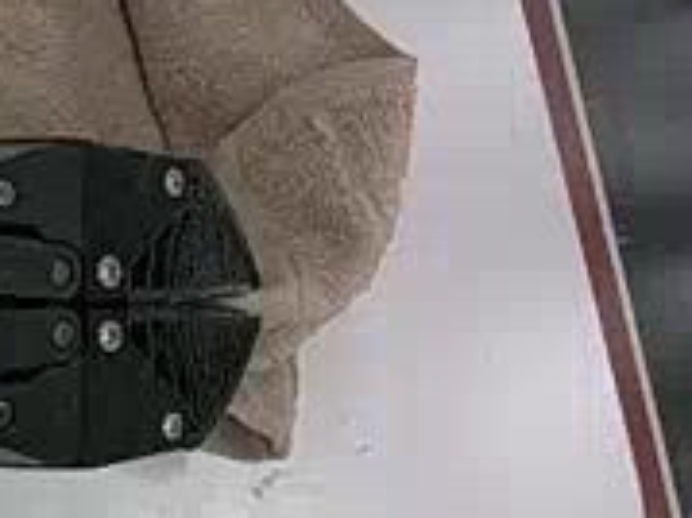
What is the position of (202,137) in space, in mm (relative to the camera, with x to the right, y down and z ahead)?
(-42, -38, 281)

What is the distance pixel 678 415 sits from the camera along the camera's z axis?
126.80 inches

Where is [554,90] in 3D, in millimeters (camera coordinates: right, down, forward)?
(732, -593, 2897)

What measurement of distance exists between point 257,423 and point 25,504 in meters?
0.067

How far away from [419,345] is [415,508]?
2.82 inches

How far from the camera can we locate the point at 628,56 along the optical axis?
12.528 ft

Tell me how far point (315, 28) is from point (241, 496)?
0.498 feet

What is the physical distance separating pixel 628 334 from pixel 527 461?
8.804 ft

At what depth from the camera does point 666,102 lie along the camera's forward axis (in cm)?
422.6

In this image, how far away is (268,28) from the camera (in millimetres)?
272

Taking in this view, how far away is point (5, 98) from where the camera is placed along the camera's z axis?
25.3cm

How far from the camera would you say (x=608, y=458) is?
493 mm

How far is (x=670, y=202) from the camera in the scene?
3.849 meters

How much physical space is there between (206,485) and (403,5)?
10.49 inches

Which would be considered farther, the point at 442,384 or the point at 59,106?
the point at 442,384

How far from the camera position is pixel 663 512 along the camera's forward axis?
9.285ft

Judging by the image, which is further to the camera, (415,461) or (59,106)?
(415,461)

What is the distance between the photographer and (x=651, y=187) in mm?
3631

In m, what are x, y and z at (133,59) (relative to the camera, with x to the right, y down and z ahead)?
(-0.063, -0.062, 0.285)

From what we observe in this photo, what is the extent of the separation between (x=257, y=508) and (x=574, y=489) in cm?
22.7
